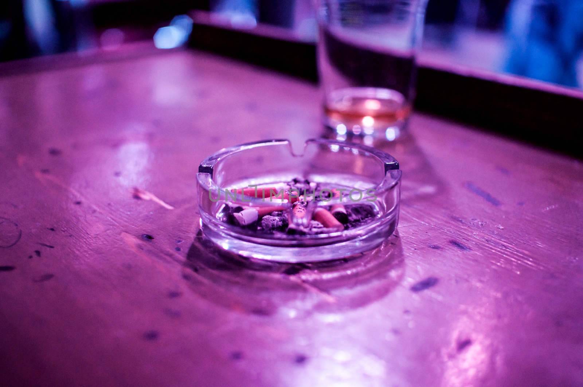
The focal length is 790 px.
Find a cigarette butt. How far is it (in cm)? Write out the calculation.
Location: (253, 214)
Edge pixels: (232, 218), (284, 207)
Size in the image = sqrt((284 - 232)^2 + (218 - 207)^2) = 53 px
Real size ≈ 2.7 cm
Depth = focal length * real size / size in the image = 790 * 2.7 / 53 = 40.2 cm
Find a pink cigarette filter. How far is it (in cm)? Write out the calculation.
Location: (258, 192)
Edge pixels: (231, 191), (277, 192)
Size in the image = sqrt((277 - 231)^2 + (192 - 191)^2) = 46 px
Real size ≈ 2.6 cm
Depth = focal length * real size / size in the image = 790 * 2.6 / 46 = 44.7 cm
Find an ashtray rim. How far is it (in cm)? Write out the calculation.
Location: (259, 201)
Edge pixels: (198, 200), (398, 196)
Size in the image = sqrt((398 - 198)^2 + (200 - 196)^2) = 200 px
Real size ≈ 10.2 cm
Depth = focal length * real size / size in the image = 790 * 10.2 / 200 = 40.3 cm
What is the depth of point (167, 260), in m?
0.400
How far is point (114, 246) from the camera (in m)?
0.413
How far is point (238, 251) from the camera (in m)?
0.399
